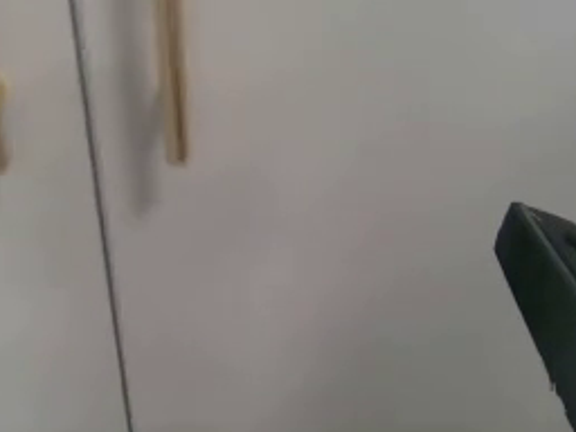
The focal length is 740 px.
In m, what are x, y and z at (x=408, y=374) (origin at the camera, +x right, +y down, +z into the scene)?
(0.071, 0.095, 0.441)

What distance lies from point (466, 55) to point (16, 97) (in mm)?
186

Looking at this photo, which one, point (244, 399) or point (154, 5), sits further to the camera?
point (244, 399)

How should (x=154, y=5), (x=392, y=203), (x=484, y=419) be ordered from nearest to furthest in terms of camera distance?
(x=154, y=5) < (x=392, y=203) < (x=484, y=419)

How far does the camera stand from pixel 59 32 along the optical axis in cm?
27.6

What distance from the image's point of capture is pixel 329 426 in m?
0.460

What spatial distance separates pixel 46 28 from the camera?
274 millimetres

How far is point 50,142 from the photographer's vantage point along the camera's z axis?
30.3 cm

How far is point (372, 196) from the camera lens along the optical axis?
35.4 centimetres

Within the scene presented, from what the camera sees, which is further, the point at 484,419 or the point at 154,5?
the point at 484,419

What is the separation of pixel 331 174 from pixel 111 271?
0.117 meters

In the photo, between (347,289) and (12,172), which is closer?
(12,172)

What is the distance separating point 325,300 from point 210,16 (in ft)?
0.554

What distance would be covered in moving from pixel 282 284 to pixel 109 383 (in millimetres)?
117

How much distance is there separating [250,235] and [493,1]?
0.472 ft

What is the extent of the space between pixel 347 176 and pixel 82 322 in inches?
6.10

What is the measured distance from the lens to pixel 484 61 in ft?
1.056

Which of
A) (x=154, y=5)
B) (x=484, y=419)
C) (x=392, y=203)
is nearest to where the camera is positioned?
(x=154, y=5)

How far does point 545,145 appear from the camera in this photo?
35.5 cm

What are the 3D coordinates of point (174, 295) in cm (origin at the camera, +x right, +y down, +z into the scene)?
(-5.8, 4.1, 36.9)

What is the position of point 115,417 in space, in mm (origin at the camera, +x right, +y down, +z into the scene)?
(-102, 121, 420)

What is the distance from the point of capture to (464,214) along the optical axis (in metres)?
0.372

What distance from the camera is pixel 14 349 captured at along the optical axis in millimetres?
370
